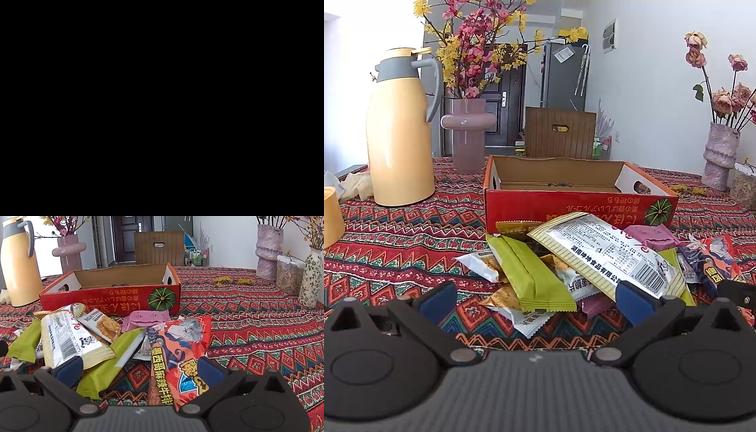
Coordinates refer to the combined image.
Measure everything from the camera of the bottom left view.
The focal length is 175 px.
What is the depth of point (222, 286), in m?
0.519
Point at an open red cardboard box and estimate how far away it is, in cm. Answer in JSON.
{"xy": [112, 297], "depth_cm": 35.4}
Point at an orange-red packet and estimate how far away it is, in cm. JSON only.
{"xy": [177, 353], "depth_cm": 20.3}
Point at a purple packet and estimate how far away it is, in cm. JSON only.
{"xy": [147, 319], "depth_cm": 32.2}
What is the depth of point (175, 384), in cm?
18.0
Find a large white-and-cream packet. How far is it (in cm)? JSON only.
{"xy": [65, 337], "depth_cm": 21.8}
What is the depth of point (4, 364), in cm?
23.8
